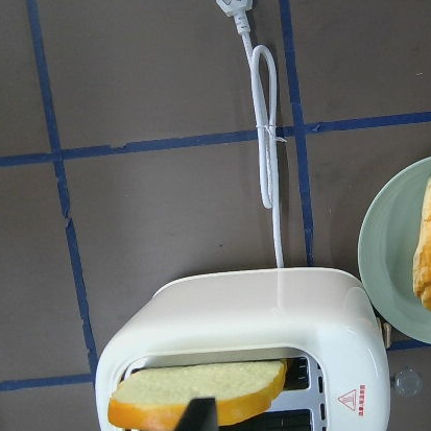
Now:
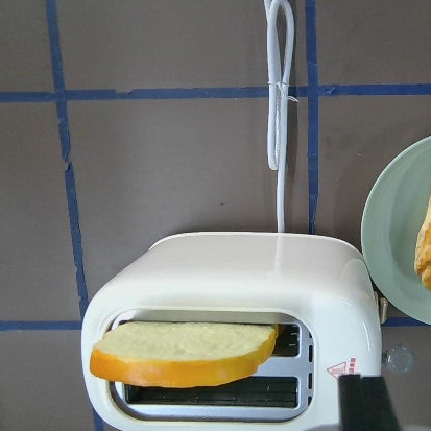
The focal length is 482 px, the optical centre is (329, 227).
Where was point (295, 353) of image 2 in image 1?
[306, 385]
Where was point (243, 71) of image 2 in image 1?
[231, 117]
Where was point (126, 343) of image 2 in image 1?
[142, 391]
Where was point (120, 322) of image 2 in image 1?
[133, 371]
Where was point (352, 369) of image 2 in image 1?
[362, 396]
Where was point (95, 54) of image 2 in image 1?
[88, 114]
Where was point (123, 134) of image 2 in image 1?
[120, 186]
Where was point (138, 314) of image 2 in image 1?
[149, 361]
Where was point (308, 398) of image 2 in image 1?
[322, 429]
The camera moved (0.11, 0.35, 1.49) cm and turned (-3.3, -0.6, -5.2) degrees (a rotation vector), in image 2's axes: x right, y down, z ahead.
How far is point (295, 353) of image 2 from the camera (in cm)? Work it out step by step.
Match in image 1: (306, 385)
Lens distortion: small
With the camera's turn undone = (306, 385) rotated by (3.3, 0.6, 5.2) degrees = (299, 352)
Parallax in x = 299 - 295 = 4 px, too small to triangulate
Depth ≈ 35.9 cm
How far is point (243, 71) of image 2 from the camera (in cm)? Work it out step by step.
Match in image 1: (231, 117)
Lens distortion: small
With the camera's turn undone = (231, 117) rotated by (3.3, 0.6, 5.2) degrees = (247, 79)
Parallax in y = 79 - 71 = 8 px, too small to triangulate
Depth ≈ 46.3 cm
